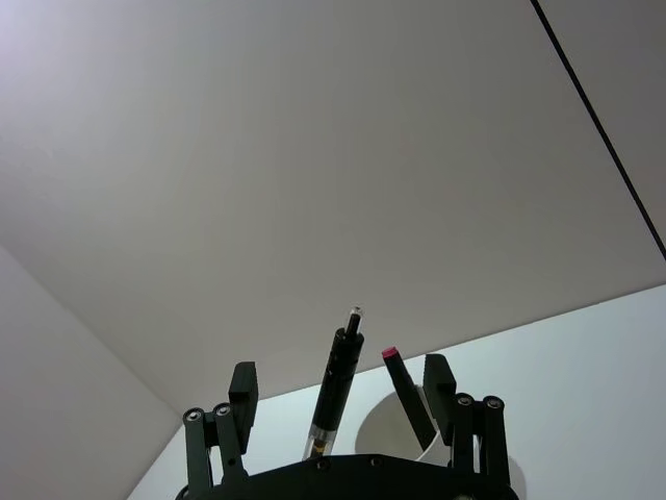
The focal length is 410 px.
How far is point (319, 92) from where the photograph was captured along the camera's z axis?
458 millimetres

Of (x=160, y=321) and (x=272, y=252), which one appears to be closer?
(x=272, y=252)

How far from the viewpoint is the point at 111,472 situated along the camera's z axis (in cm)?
82.1

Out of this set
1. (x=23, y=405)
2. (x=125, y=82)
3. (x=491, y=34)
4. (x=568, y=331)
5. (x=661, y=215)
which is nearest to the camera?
(x=491, y=34)

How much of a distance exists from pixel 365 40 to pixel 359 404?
1.598 feet

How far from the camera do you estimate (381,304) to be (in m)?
0.594

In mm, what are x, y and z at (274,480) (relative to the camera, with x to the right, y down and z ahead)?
(-15, 61, 109)

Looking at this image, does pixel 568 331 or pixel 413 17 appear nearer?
pixel 413 17

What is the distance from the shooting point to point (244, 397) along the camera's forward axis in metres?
0.160

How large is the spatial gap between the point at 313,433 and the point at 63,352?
867 millimetres

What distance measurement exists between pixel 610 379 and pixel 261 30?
1.658ft

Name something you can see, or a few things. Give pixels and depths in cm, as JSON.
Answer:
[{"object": "pen", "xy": [335, 394], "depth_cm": 17.3}]

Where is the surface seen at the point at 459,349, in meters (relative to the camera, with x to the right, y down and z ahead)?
(0.181, 0.138, 0.572)

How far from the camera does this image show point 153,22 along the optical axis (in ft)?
1.564

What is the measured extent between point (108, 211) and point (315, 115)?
411 mm

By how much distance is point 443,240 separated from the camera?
1.661 ft

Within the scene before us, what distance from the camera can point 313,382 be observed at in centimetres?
73.6

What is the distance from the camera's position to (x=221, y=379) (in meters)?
0.834
